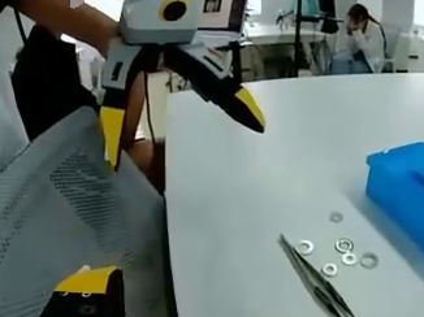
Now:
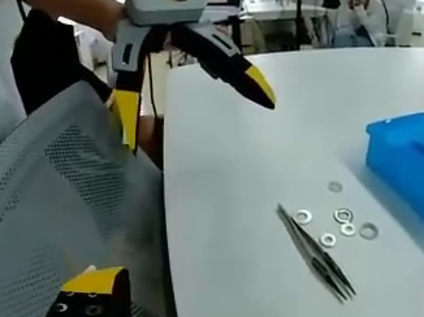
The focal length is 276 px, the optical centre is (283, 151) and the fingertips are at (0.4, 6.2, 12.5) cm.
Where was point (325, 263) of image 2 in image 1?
[327, 292]
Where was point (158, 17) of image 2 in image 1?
[148, 36]
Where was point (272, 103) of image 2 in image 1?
[262, 126]
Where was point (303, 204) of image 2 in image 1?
[305, 235]
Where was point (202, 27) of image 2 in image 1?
[194, 49]
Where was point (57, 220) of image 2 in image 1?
[61, 241]
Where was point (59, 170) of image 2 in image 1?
[62, 194]
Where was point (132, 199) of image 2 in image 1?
[133, 223]
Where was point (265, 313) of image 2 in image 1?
out of view
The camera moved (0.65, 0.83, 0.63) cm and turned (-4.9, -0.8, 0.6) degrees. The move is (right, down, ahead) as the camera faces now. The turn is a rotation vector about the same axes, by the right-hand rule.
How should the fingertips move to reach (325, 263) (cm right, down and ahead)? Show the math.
Same point in image 1: (327, 292)
Lens distortion: too large to triangulate
Depth ≈ 22.9 cm
Right of the camera ≈ 3.7 cm
Down from the camera ≈ 9.9 cm
Offset = (right, down, depth) - fingertips = (3.7, 9.9, 22.9) - (0.4, 6.2, 12.5) = (3.3, 3.7, 10.4) cm
Is that point where the fingertips would close? no
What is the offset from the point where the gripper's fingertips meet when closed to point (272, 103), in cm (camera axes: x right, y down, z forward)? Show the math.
Same point in image 1: (262, 126)
Lens distortion: small
With the camera's turn undone = (262, 126) rotated by (4.9, 0.8, -0.6) degrees = (265, 102)
Parallax in x = 265 - 272 = -7 px, too small to triangulate
Depth ≈ 27.9 cm
Right of the camera = (x - centre x) * depth / focal length = (272 - 283) * 27.9 / 276 = -1.1 cm
Down from the camera = (y - centre y) * depth / focal length = (103 - 151) * 27.9 / 276 = -4.9 cm
Offset = (right, down, depth) - fingertips = (-1.1, -4.9, 27.9) - (0.4, 6.2, 12.5) = (-1.5, -11.1, 15.4) cm
Is that point where the fingertips would close? no
